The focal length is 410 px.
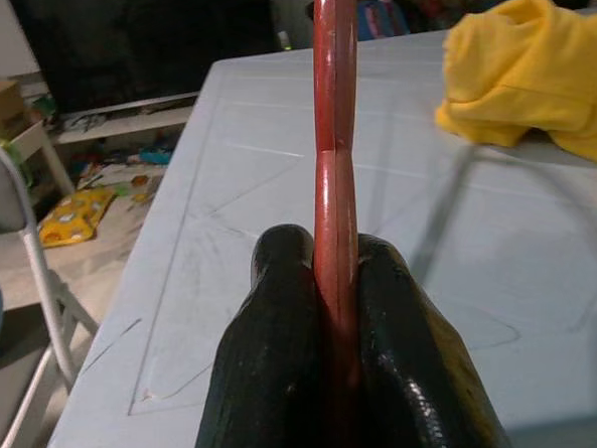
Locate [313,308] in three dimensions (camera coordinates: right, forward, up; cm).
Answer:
(0.2, 6.7, -1.4)

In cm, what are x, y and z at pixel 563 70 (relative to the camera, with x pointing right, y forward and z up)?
(16.3, 25.0, 9.4)

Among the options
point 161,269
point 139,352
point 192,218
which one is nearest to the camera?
point 139,352

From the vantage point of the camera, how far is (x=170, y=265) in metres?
0.251

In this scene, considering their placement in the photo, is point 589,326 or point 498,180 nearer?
point 589,326

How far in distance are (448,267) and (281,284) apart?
0.166 metres

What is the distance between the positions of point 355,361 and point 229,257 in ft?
0.621

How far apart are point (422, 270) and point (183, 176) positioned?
23.2 centimetres

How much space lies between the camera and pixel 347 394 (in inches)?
2.58

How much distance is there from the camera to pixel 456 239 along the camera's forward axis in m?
0.232

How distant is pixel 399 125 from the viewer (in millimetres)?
388

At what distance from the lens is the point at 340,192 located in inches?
3.18

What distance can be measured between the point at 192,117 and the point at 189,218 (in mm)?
259

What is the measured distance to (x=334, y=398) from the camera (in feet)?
0.215

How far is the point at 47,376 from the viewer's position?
2.109 feet

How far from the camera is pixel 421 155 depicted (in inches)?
12.86

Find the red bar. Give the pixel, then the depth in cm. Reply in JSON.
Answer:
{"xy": [334, 186], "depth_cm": 8.1}

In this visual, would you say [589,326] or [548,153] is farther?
[548,153]
